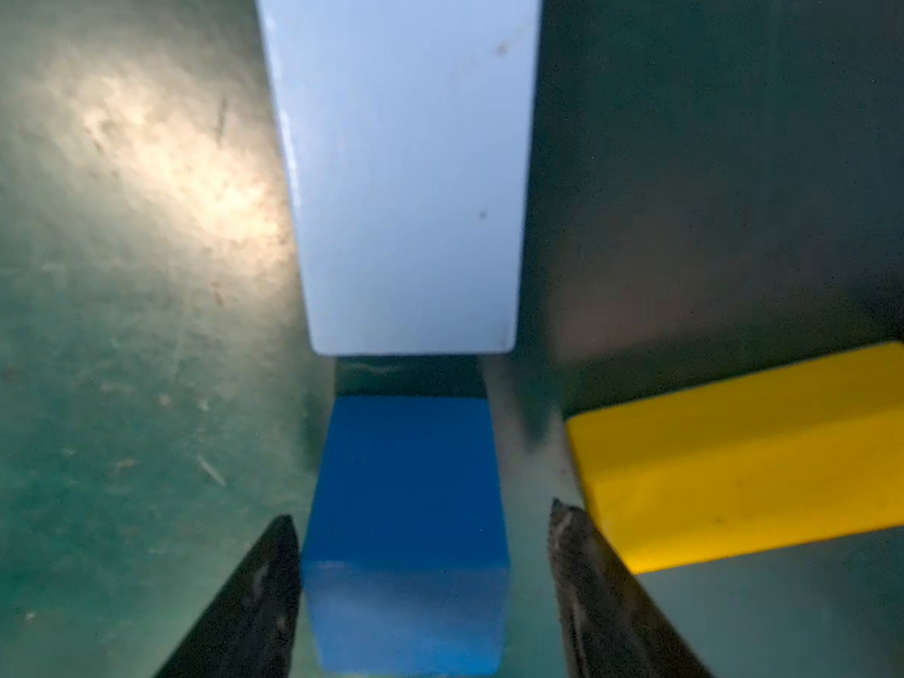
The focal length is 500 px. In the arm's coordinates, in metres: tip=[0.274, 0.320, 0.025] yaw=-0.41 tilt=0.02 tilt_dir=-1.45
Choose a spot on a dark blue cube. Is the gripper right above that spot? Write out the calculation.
Dark blue cube: pixel (403, 528)
Spot straight below the gripper: (439, 572)
Gap right in the image ~ -0.006 m
Gap up in the image ~ 0.025 m
Image right, in the arm's axes = (cos(yaw), sin(yaw)) = (cos(-0.41), sin(-0.41)) = (0.917, -0.399)
Image up, in the arm's axes = (-sin(yaw), cos(yaw)) = (0.399, 0.917)
Move = gap right * image right + gap up * image up = -0.006 * (0.917, -0.399) + 0.025 * (0.399, 0.917) = (0.004, 0.025) m
Goal = tip + move = (0.274, 0.320) + (0.004, 0.025) = (0.278, 0.345) m
Distance to move = sqrt(0.004**2 + 0.025**2) = 0.025 m
Lined up (within 0.02 m)? 0.025 >= 0.02, so no
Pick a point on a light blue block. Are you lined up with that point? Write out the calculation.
Light blue block: pixel (399, 102)
Spot straight below the gripper: (439, 572)
Gap right in the image ~ -0.006 m
Gap up in the image ~ 0.079 m
Image right, in the arm's axes = (cos(yaw), sin(yaw)) = (cos(-0.41), sin(-0.41)) = (0.917, -0.399)
Image up, in the arm's axes = (-sin(yaw), cos(yaw)) = (0.399, 0.917)
Move = gap right * image right + gap up * image up = -0.006 * (0.917, -0.399) + 0.079 * (0.399, 0.917) = (0.026, 0.075) m
Goal = tip + move = (0.274, 0.320) + (0.026, 0.075) = (0.300, 0.395) m
Distance to move = sqrt(0.026**2 + 0.075**2) = 0.079 m
Lined up (within 0.02 m)? 0.079 >= 0.02, so no
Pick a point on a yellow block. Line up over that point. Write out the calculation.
Yellow block: pixel (763, 456)
Spot straight below the gripper: (439, 572)
Gap right in the image ~ 0.052 m
Gap up in the image ~ 0.028 m
Image right, in the arm's axes = (cos(yaw), sin(yaw)) = (cos(-0.41), sin(-0.41)) = (0.917, -0.399)
Image up, in the arm's axes = (-sin(yaw), cos(yaw)) = (0.399, 0.917)
Move = gap right * image right + gap up * image up = 0.052 * (0.917, -0.399) + 0.028 * (0.399, 0.917) = (0.059, 0.005) m
Goal = tip + move = (0.274, 0.320) + (0.059, 0.005) = (0.333, 0.325) m
Distance to move = sqrt(0.059**2 + 0.005**2) = 0.059 m
Lined up to begin with (within 0.02 m)? 0.059 >= 0.02, so no
